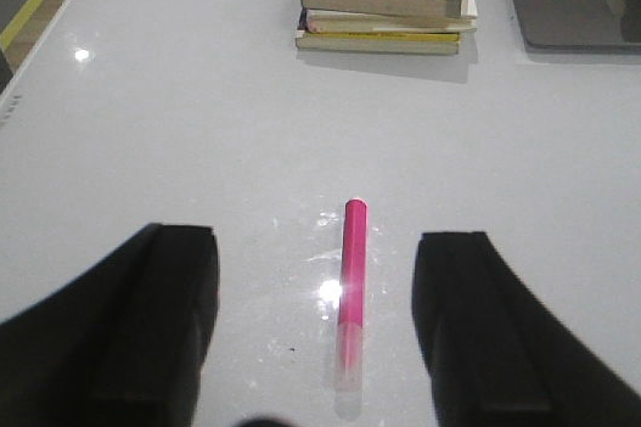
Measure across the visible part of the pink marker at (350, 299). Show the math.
Real size ≈ 12.5 cm
Endpoints: (348, 390), (354, 199)
Size in the image = √((354 − 348)² + (390 − 199)²) = 191 px
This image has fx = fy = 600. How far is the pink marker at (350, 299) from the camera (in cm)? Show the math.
Distance from the camera = focal length × real size ÷ size in the image = 600 × 12.5 ÷ 191 = 39.3 cm
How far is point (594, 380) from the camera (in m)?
0.074
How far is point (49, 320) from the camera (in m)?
0.079
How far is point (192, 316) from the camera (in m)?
0.092
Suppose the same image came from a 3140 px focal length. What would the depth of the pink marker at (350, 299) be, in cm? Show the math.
Distance from the camera = focal length × real size ÷ size in the image = 3140 × 12.5 ÷ 191 = 205.5 cm
